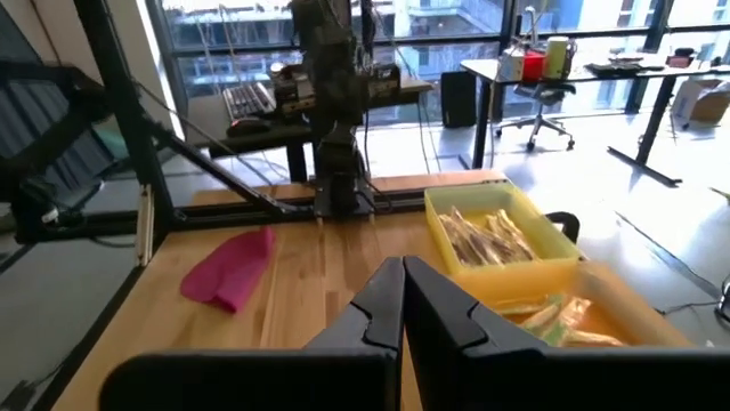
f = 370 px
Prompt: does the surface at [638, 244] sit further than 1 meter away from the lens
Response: Yep

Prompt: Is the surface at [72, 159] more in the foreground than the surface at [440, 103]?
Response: Yep

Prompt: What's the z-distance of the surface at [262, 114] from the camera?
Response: 1.14 meters

